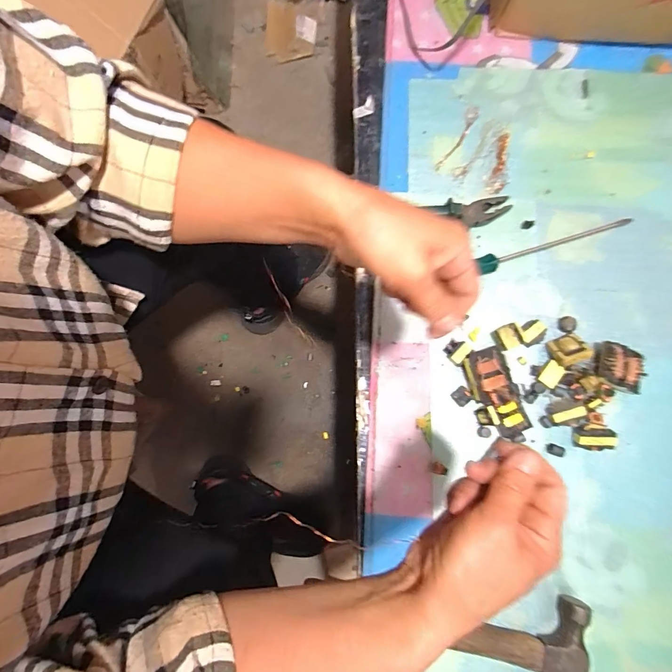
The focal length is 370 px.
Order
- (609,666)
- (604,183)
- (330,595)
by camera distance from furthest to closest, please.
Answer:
(604,183) → (609,666) → (330,595)

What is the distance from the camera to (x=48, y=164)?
0.216m

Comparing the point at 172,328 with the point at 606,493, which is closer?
the point at 606,493

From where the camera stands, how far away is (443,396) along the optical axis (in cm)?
46.0

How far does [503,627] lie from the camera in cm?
40.8

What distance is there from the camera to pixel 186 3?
782 mm

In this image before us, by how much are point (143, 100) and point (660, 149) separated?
25.59 inches

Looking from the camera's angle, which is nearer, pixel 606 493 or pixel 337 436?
pixel 606 493

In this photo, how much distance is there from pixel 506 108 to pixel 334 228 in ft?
1.473

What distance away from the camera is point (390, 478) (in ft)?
1.458

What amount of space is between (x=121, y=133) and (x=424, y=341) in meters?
0.369

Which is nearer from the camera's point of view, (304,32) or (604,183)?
(604,183)

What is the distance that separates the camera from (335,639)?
0.218 m

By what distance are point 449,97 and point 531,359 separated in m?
0.381

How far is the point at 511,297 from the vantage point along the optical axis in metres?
0.482

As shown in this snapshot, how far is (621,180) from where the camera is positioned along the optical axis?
0.513m

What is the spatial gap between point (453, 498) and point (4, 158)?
1.080 feet

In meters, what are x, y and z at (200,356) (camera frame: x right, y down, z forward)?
(-0.272, 0.042, 0.752)

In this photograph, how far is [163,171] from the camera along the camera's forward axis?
248 mm

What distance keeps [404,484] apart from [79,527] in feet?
1.058

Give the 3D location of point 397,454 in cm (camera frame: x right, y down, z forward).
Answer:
(7.5, 14.3, 45.1)

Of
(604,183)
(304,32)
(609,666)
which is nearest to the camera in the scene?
(609,666)

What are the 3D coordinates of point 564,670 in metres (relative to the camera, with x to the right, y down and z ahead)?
(0.234, 0.342, 0.383)
